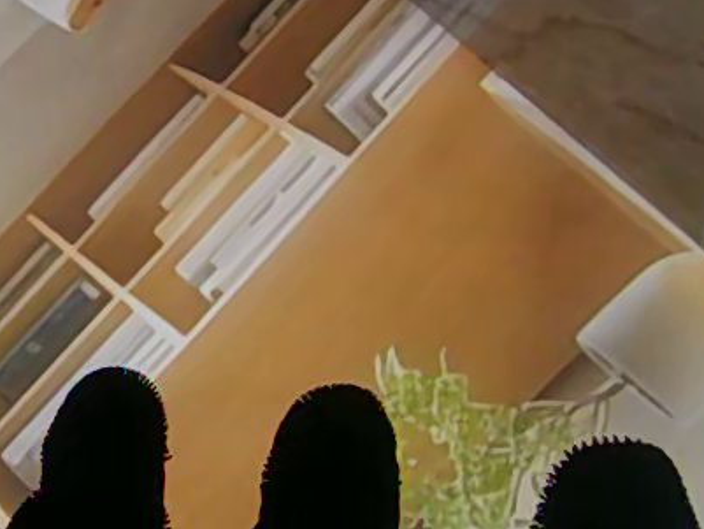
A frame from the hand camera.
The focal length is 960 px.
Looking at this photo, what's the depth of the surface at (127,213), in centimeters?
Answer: 49 cm
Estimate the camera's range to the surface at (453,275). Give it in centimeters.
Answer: 55 cm
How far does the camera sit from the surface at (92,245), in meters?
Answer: 0.49 m
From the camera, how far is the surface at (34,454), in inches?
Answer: 19 in
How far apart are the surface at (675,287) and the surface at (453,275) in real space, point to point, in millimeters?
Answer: 111 mm
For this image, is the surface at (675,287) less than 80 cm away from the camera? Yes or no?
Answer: Yes
